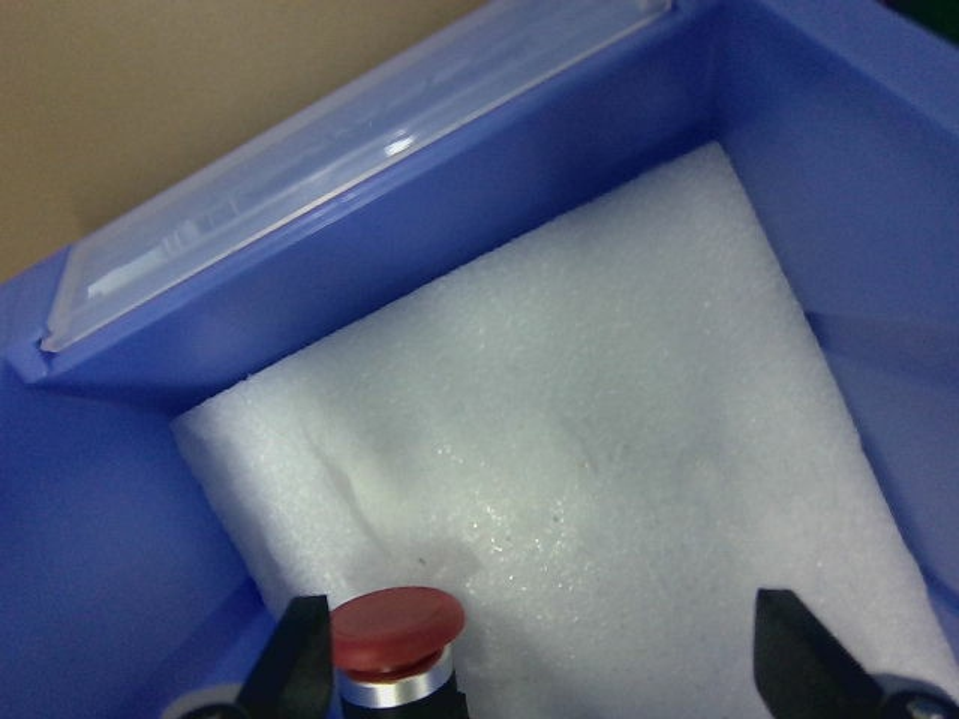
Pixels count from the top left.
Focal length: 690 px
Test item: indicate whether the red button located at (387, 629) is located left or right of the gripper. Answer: left
